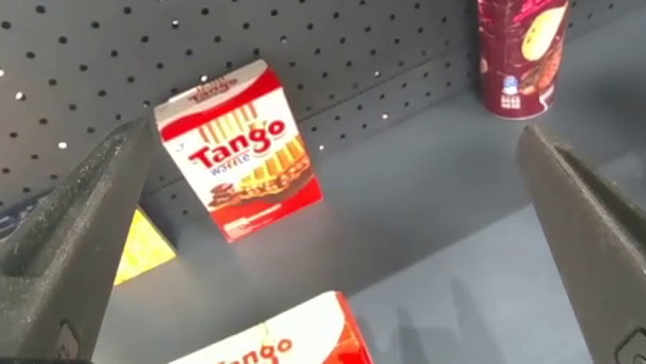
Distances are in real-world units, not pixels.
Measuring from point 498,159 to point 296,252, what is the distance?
0.653ft

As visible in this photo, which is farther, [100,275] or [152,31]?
[152,31]

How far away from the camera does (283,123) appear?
36.6 centimetres

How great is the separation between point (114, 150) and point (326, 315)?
0.132 m

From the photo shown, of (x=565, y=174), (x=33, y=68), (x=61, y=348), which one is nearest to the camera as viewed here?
(x=61, y=348)

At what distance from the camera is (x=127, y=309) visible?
40.6 cm

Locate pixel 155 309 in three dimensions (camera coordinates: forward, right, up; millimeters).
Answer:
(401, -144, -109)

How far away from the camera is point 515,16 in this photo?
37.3 centimetres

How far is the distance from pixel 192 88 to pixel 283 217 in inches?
5.59

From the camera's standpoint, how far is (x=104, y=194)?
0.296 feet

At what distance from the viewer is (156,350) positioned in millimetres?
375

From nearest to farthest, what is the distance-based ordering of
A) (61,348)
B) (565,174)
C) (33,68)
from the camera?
(61,348) < (565,174) < (33,68)

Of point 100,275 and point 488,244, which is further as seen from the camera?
point 488,244

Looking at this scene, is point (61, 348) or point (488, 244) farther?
point (488, 244)

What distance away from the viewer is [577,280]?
0.097 metres

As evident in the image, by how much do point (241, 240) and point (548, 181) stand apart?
35.4cm

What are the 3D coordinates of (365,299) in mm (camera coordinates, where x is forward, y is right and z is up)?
(367, 32, -90)

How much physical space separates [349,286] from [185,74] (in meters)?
0.211

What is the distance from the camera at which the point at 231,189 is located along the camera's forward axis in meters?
0.388

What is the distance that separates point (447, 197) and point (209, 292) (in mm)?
220

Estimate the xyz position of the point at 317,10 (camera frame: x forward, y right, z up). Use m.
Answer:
(0.376, -0.004, 0.138)

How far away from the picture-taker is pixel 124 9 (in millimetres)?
316

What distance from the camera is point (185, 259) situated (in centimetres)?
43.1
